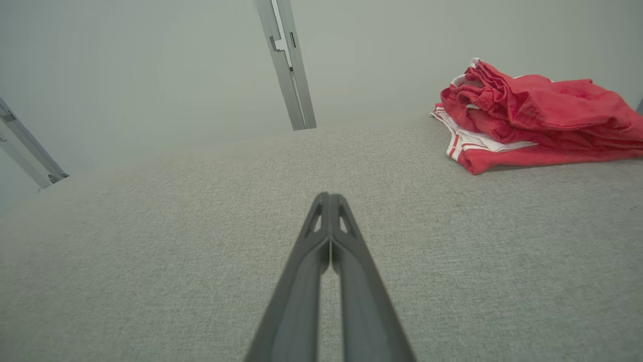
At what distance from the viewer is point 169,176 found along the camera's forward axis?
0.39 metres

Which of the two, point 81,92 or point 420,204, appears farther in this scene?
point 81,92

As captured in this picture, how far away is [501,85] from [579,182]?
123mm

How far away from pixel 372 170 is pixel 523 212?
0.14 m

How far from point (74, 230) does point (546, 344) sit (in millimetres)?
497

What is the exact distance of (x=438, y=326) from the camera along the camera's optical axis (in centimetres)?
15.7

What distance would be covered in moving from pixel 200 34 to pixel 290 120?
1.056 ft

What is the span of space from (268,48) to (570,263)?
70.2 centimetres

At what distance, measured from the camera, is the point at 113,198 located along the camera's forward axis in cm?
36.5

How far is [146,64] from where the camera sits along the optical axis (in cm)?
68.8

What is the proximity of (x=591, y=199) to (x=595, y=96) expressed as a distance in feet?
0.48

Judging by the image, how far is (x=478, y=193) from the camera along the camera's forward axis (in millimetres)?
234

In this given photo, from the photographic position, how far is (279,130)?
78.4 centimetres

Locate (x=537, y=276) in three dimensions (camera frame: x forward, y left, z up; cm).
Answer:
(16.7, -15.0, -6.7)

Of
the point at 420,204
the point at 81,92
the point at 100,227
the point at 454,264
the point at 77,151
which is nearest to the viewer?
the point at 454,264

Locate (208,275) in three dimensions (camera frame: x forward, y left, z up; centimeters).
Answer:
(21.9, 9.9, -8.4)

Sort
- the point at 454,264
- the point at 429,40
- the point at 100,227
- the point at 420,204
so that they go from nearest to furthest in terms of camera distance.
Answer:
1. the point at 454,264
2. the point at 420,204
3. the point at 100,227
4. the point at 429,40

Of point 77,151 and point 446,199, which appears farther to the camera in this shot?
point 77,151

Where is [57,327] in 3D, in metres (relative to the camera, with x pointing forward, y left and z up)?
(0.208, 0.238, -0.132)

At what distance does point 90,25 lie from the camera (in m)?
0.63

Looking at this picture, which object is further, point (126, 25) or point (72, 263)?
point (126, 25)

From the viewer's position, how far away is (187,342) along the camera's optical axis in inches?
7.05

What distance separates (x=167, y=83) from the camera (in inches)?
28.22
